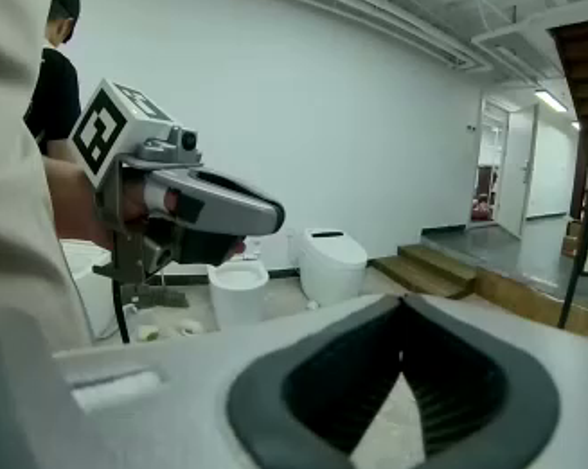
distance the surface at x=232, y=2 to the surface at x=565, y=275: 3.94 meters.
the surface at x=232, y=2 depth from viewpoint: 1.89 meters.
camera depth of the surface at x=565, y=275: 1.73 meters.
